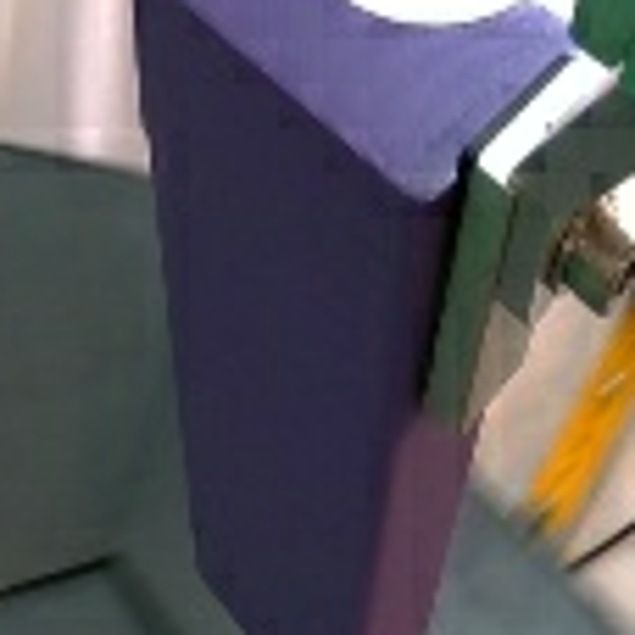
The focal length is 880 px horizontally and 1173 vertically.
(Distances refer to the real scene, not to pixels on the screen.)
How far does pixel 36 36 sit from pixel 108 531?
1.651 feet

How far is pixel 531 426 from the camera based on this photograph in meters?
0.657

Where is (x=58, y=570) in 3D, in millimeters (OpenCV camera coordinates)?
(-167, 123, 546)

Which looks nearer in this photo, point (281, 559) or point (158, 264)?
point (281, 559)

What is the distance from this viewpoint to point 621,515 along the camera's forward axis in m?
0.651

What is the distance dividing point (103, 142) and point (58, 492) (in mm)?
398

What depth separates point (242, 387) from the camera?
0.173 metres

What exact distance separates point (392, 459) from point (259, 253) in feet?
0.115

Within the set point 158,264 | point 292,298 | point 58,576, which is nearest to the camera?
point 292,298

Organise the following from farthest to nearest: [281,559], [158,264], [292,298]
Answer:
[158,264] → [281,559] → [292,298]

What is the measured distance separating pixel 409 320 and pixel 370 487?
3.4 cm

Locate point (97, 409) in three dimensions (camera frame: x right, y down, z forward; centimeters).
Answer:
(-15.0, 4.7, 58.6)

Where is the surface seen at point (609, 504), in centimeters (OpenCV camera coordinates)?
(21.6, 10.5, 65.4)

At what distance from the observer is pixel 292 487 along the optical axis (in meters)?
0.177

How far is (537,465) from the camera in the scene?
65.3cm

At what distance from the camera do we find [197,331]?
0.569 feet

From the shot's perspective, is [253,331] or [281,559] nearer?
[253,331]

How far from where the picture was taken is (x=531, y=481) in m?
0.650

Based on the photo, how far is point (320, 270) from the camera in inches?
5.42

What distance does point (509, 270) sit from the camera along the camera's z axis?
0.397ft

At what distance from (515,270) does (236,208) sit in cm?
4.8

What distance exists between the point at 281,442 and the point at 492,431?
0.519 m
